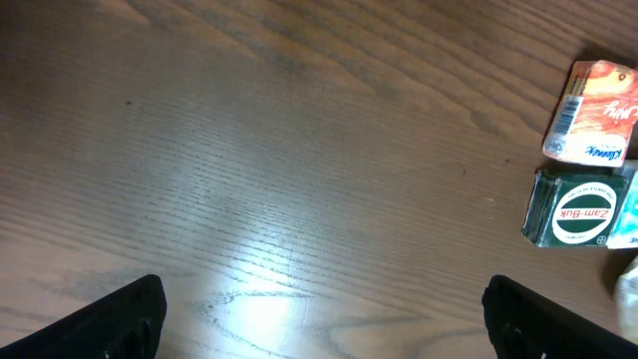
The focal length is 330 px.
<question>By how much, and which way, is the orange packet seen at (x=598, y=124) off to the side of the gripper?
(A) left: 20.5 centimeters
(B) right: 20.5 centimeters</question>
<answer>B</answer>
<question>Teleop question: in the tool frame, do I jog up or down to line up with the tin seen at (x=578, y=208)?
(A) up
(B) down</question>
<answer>B</answer>
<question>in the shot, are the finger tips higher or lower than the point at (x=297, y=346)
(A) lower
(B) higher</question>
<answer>B</answer>
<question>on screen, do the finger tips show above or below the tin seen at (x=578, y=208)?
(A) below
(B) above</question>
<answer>A</answer>
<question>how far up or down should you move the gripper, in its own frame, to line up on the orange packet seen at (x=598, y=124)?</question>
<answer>Up: 0.5 centimeters</answer>
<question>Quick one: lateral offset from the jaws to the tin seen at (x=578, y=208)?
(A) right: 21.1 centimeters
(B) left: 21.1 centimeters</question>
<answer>A</answer>
